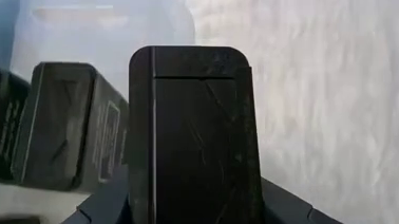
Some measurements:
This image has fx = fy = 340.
### What distance is the surface at x=105, y=216 from the camera at? Report lengths in centimetres.
6.8 cm.

### i need the depth for the surface at x=39, y=33
Report lengths in centimetres.
25.7 cm.

### Estimate how far from the lens the surface at x=189, y=118 is. Report lengths in centimetres.
8.0 cm.

### Along the viewing direction, how far away is the surface at x=313, y=170? Report lengths in centimetres.
21.4 cm.

### how far the surface at x=189, y=118 from the surface at x=168, y=2
Report lengths in centimetres.
19.2 cm.

### What is the depth value of the surface at x=20, y=53? Report lengths in centimetres.
25.5 cm.

